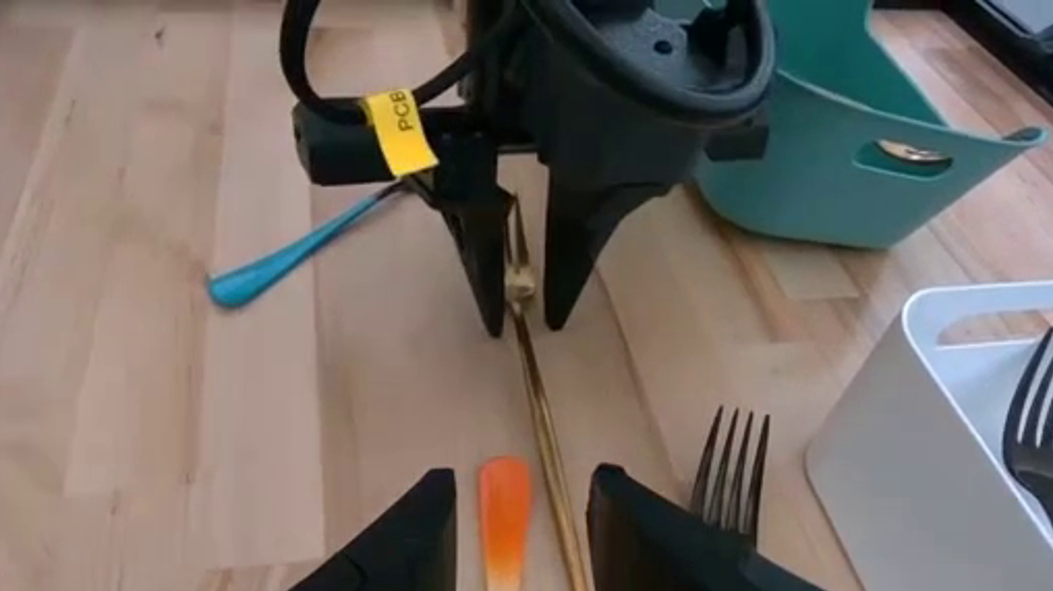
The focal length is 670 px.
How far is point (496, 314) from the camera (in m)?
0.294
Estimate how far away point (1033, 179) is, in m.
0.421
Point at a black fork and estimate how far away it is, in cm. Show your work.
Location: (726, 498)
Opposite edges: (698, 470), (762, 480)
Apparent span = sqrt((762 - 698)^2 + (480 - 470)^2) = 65 px
Real span ≈ 2.6 cm
Distance = focal length * real span / apparent span = 670 * 2.6 / 65 = 26.8 cm
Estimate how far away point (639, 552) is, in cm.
8.4
